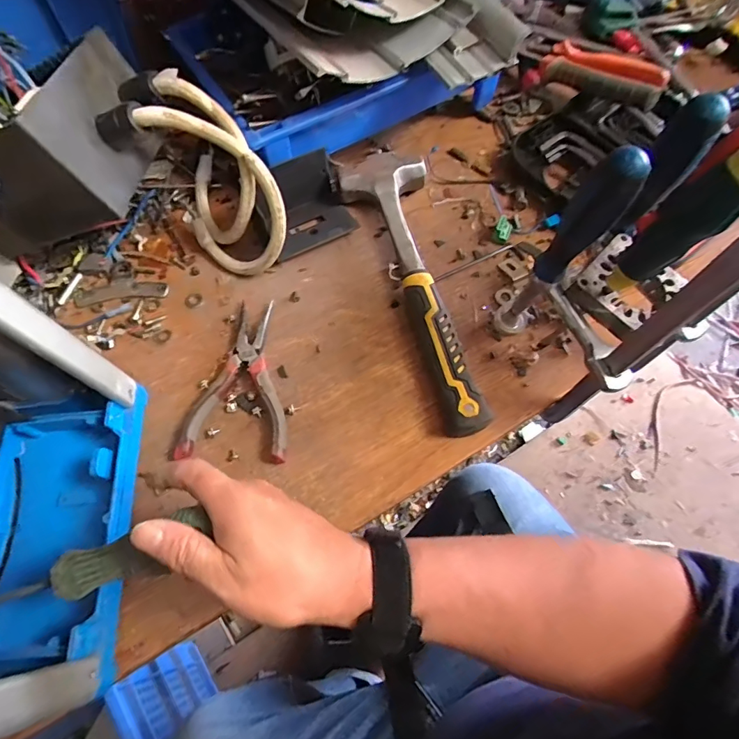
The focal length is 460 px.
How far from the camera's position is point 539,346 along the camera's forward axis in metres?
0.42

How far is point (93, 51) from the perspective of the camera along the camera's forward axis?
356 millimetres

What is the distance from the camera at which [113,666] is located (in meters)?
0.30

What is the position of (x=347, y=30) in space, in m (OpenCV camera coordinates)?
(-0.020, -0.308, 0.418)

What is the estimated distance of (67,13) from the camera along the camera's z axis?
409 mm

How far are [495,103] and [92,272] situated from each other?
0.49m

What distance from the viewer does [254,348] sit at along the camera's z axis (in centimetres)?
40.5

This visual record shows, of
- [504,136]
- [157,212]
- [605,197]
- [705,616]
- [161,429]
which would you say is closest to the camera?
[705,616]

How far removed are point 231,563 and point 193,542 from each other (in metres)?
0.03

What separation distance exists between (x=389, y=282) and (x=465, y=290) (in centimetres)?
7.4

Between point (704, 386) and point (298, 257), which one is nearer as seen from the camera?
point (298, 257)

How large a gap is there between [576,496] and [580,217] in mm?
810

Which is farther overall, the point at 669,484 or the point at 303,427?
the point at 669,484

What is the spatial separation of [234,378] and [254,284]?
0.10m

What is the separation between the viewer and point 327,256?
0.47m

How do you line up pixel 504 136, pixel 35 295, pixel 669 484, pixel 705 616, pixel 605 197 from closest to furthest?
1. pixel 705 616
2. pixel 605 197
3. pixel 35 295
4. pixel 504 136
5. pixel 669 484

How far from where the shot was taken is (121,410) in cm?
35.6

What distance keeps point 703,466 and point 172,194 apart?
1134 mm

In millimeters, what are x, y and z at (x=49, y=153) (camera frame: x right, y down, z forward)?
(-219, -148, 315)

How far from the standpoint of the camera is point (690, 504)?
3.133ft

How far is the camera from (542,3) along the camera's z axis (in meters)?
0.57

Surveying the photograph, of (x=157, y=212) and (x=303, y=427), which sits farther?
(x=157, y=212)

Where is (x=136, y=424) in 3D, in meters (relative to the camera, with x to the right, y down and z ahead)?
(-0.184, 0.043, 0.363)
